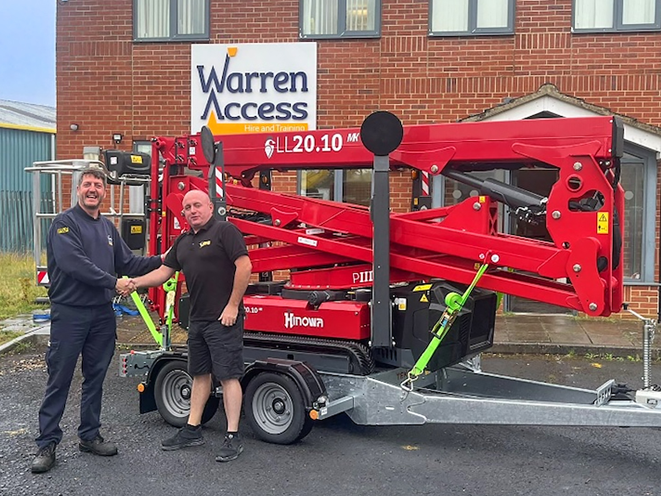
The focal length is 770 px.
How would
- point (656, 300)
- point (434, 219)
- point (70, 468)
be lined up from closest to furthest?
point (70, 468) < point (434, 219) < point (656, 300)

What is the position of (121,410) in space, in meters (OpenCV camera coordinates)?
(-1.78, 1.38, 6.53)

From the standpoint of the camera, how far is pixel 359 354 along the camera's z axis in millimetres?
5725

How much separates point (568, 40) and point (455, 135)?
21.6ft

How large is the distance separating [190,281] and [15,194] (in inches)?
724

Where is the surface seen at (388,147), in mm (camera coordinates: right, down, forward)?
(421, -725, 5556)

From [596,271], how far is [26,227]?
1953 centimetres

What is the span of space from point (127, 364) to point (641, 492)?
4037 millimetres

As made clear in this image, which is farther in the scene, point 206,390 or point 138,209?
point 138,209

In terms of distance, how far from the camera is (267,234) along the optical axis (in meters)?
6.36

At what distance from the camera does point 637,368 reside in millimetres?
8412

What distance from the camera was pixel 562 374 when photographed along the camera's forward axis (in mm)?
8112

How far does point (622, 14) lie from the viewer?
1126 centimetres

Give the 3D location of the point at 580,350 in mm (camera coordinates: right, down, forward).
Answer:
(2957, 1205, 9055)

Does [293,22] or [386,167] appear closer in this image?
[386,167]

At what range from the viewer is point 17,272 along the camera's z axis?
1589 centimetres

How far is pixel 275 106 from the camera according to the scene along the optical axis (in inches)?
471

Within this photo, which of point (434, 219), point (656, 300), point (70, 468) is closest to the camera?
point (70, 468)

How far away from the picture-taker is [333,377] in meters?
5.72

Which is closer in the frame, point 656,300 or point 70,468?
point 70,468

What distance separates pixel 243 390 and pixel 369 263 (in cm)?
138

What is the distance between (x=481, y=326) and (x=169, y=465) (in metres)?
2.65

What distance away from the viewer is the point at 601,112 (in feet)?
34.2
